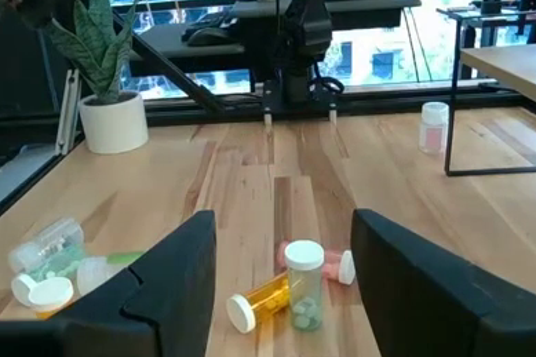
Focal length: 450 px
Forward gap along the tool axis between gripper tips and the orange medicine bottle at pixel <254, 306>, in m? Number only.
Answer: 0.167
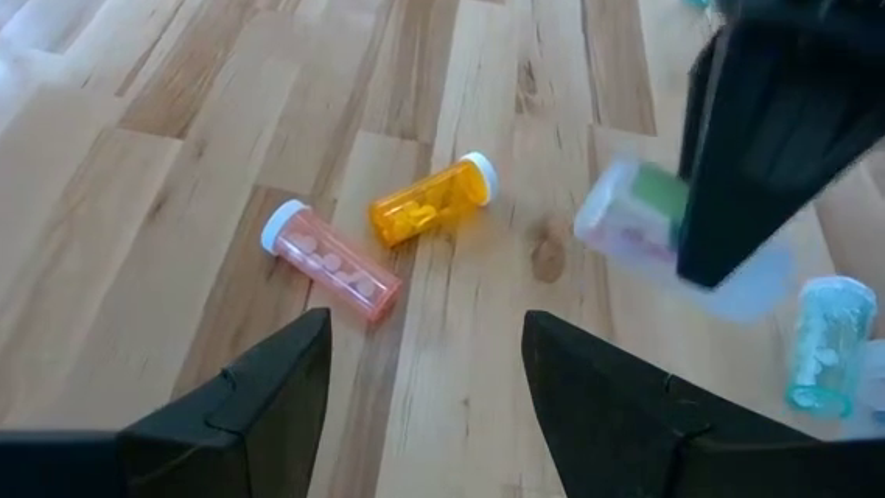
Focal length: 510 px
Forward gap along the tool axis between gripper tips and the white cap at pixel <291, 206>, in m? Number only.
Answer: 0.123
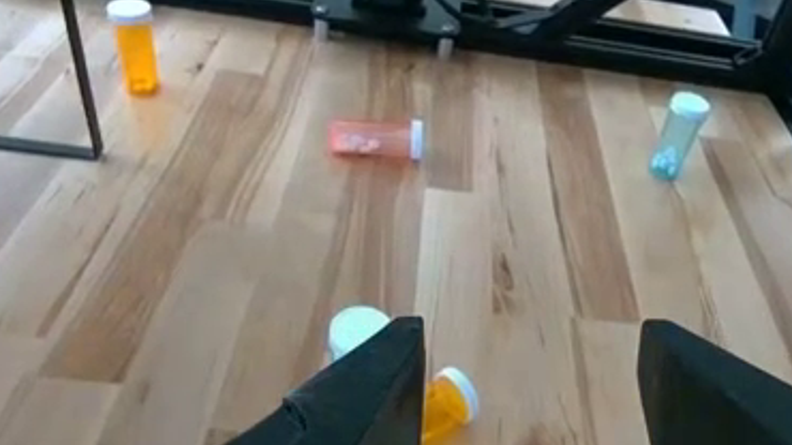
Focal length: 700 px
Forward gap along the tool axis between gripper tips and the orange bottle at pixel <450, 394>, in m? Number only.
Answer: 0.182
